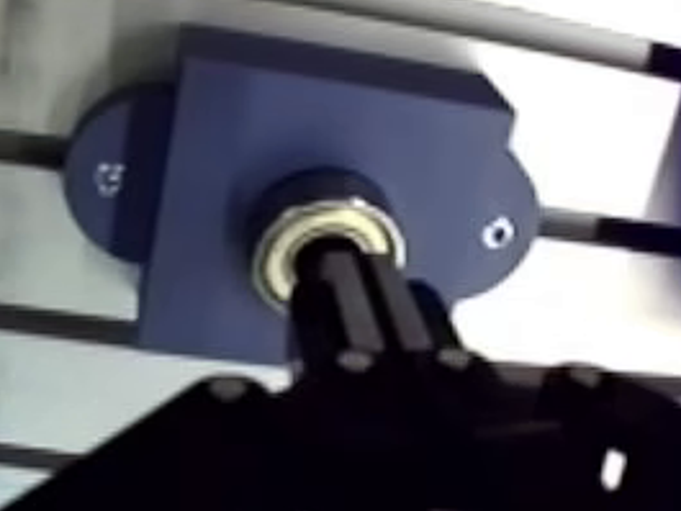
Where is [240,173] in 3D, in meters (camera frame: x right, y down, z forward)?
(-0.022, -0.018, 0.213)

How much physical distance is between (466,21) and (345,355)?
0.401 ft

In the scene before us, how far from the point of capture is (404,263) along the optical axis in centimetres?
22.6

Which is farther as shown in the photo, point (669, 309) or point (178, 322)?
point (669, 309)

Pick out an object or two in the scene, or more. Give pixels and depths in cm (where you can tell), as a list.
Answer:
- grey-blue housing [194, 181]: 21.2 cm
- metal bearing [327, 227]

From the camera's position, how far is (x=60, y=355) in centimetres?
26.0

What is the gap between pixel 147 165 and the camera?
0.222 m

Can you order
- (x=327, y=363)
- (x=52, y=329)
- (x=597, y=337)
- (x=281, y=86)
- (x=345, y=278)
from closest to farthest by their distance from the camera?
(x=327, y=363), (x=345, y=278), (x=281, y=86), (x=52, y=329), (x=597, y=337)

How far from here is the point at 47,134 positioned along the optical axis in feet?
0.763

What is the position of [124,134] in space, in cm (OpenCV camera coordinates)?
(-4.9, -2.7, 21.9)

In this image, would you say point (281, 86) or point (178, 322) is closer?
point (281, 86)

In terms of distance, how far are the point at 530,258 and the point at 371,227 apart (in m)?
0.072

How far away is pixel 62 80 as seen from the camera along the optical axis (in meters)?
0.221

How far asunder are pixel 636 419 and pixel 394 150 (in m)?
0.103

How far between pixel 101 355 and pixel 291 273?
0.078 m

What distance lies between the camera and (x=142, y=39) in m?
0.219

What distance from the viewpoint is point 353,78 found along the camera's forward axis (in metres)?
0.211

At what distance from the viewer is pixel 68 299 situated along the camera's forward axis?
250 millimetres
